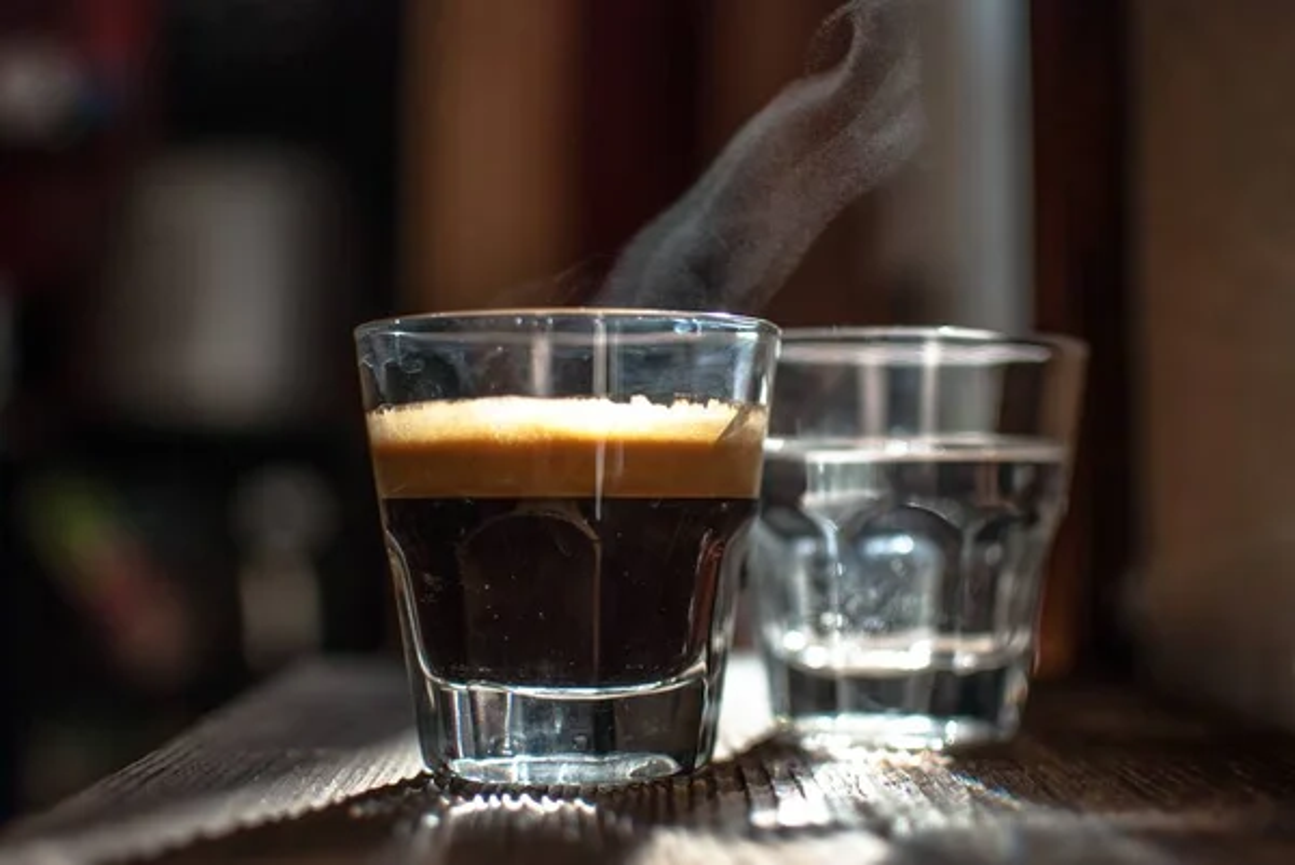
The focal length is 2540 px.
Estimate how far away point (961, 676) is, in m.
0.493
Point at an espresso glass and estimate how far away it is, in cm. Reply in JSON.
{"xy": [564, 529], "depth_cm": 42.5}
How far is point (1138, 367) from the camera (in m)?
0.601
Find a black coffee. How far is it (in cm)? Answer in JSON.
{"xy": [564, 538], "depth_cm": 42.5}
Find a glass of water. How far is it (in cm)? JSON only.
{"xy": [907, 531], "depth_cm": 50.4}
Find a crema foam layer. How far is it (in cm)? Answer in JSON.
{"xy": [566, 449], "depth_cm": 42.2}
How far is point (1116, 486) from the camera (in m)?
0.611
